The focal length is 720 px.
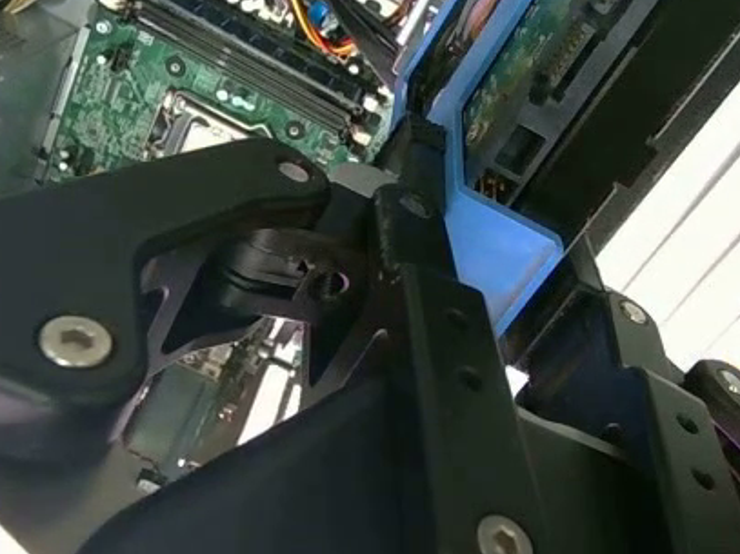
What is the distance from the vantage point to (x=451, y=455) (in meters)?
0.073

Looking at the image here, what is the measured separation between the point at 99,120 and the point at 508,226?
1.224 feet

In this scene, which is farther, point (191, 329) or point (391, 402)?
point (191, 329)

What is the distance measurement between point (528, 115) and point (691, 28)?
32mm

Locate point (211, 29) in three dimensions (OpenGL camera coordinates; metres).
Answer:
(-0.087, 0.136, -0.397)

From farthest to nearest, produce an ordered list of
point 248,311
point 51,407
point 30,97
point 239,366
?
point 239,366, point 30,97, point 248,311, point 51,407

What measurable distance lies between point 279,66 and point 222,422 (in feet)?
0.723

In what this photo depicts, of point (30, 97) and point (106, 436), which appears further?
point (30, 97)

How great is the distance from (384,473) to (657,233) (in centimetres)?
41.9

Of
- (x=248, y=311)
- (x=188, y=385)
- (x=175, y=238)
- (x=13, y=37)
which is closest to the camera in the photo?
(x=175, y=238)

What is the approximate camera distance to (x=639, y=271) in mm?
468

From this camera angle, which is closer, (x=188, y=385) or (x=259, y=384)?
(x=188, y=385)

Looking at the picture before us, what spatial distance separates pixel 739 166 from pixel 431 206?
37.0cm

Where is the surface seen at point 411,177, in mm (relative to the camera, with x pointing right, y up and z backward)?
(8, 19, -134)

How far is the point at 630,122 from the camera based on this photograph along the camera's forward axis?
0.126 m

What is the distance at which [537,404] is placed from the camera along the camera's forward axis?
128 millimetres

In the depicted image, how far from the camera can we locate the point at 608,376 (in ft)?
0.363

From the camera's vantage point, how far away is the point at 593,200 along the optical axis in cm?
13.2

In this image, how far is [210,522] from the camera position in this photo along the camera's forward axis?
66 mm

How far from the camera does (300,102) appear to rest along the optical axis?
0.411 m

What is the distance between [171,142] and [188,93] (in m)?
0.034

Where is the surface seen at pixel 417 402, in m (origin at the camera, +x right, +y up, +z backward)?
(0.005, -0.013, -0.078)

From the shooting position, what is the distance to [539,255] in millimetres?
132
